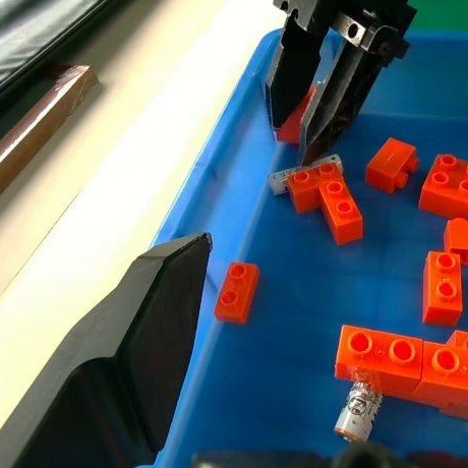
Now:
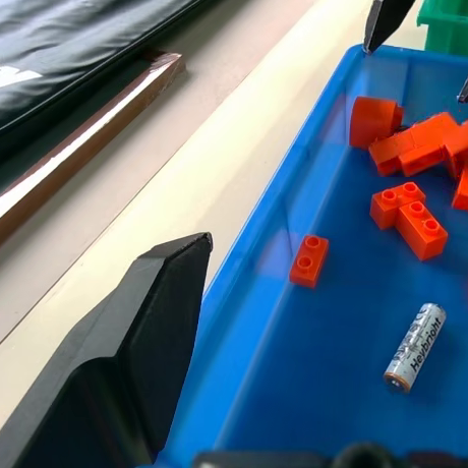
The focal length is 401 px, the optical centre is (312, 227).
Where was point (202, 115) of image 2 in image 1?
[118, 133]
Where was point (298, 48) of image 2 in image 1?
[222, 40]
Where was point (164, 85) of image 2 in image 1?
[74, 104]
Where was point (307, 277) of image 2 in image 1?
[234, 314]
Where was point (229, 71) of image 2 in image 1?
[146, 77]
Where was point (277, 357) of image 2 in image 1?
[206, 415]
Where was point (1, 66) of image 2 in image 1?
out of view
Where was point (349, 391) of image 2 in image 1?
[290, 444]
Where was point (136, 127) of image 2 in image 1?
[45, 157]
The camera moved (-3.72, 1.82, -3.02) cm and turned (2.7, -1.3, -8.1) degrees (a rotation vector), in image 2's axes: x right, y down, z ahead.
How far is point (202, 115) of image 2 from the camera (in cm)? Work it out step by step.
Match in image 1: (118, 133)
Lens distortion: small
Without the rotation = (118, 133) rotated by (-2.7, 1.3, 8.1) degrees = (145, 128)
Disparity in x = 145 - 202 = -57 px
Pixels from centre = 145 - 312 = -167 px
Depth = (focal length × move right - pixels from centre × move ahead) / disparity = (401 × (-3.72) - (-167) × (-3.02)) / (-57) = (-1491.72 - 504.34) / (-57) = -1996.06 / (-57) = 35.0 cm
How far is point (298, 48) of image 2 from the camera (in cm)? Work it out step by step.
Match in image 1: (222, 40)
Lens distortion: small
Without the rotation = (222, 40) rotated by (-2.7, 1.3, 8.1) degrees = (258, 53)
Disparity in x = 258 - 298 = -40 px
Pixels from centre = 258 - 312 = -54 px
Depth = (focal length × move right - pixels from centre × move ahead) / disparity = (401 × (-3.72) - (-54) × (-3.02)) / (-40) = (-1491.72 - 163.08) / (-40) = -1654.8 / (-40) = 41.4 cm
